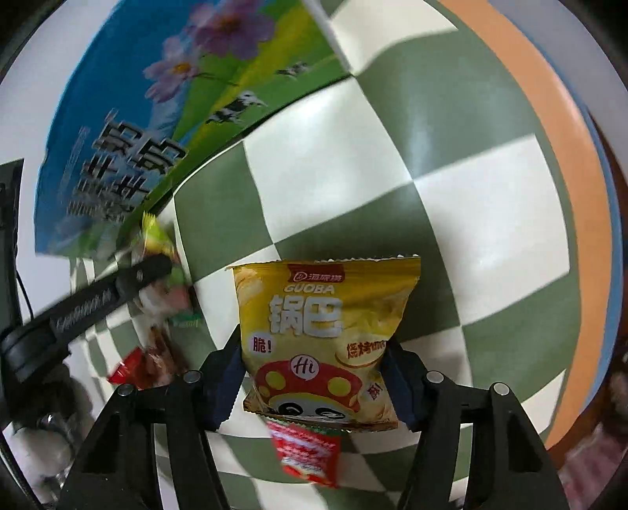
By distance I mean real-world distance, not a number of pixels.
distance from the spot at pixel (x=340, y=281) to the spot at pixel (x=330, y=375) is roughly 3.6 centimetres
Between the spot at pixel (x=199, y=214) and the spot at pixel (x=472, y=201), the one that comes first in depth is the spot at pixel (x=472, y=201).
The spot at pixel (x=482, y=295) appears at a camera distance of 9.3 centimetres.
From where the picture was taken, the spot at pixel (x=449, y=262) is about 9.9 centimetres away.
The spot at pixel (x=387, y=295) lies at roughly 8.7 centimetres from the camera.
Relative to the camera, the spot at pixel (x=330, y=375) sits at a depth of 8.6 centimetres.
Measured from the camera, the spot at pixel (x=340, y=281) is 9.0 centimetres away.
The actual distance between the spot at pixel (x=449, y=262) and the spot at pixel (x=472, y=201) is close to 3.1 centimetres.
